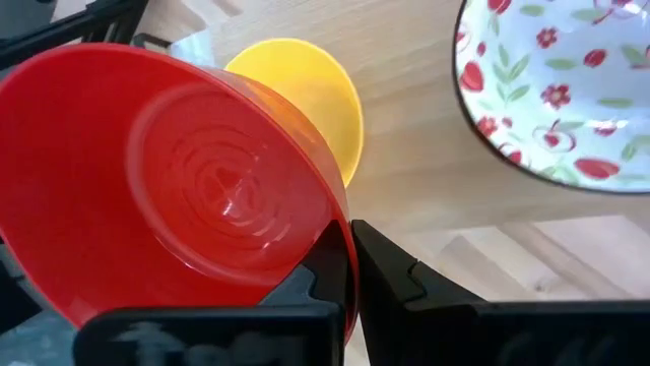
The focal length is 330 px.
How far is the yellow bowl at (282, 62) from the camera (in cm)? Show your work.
Real size ≈ 9.5 cm
Edge pixels: (258, 43), (362, 143)
Apparent size = √((362 − 258)² + (143 − 43)²) = 144 px
Distance from the camera = focal length × real size ÷ apparent size = 330 × 9.5 ÷ 144 = 21.8 cm
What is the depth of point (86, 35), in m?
0.48
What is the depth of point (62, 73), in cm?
9.7
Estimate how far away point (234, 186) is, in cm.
14.0
